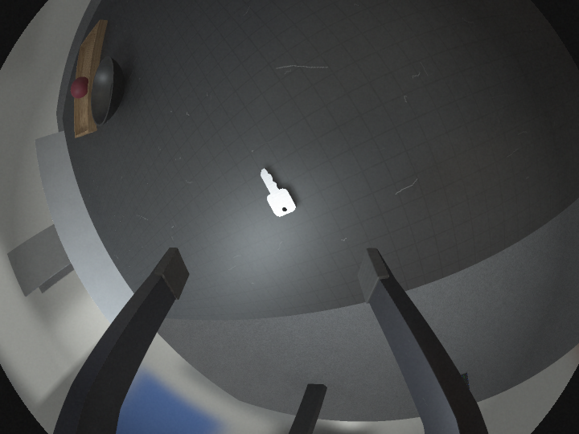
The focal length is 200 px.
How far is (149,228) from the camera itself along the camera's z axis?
0.240 m

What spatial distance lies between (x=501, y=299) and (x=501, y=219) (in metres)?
1.406

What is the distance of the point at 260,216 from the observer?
164 mm

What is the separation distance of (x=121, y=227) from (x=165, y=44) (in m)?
0.318

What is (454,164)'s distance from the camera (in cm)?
9.8

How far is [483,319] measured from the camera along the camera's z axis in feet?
2.528

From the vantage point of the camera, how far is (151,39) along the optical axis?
0.124 meters

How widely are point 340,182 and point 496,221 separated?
5.18 inches

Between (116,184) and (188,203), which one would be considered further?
(116,184)

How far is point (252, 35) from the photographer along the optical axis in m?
0.105

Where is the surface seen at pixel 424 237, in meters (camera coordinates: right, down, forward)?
(0.098, 0.015, 0.124)

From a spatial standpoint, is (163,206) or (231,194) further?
(163,206)

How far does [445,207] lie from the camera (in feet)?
0.363

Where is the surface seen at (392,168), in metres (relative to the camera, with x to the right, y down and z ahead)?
(0.066, -0.031, 0.116)

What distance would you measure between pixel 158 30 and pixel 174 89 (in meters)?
0.092

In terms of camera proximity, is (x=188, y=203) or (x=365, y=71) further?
(x=188, y=203)

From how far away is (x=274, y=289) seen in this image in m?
0.195
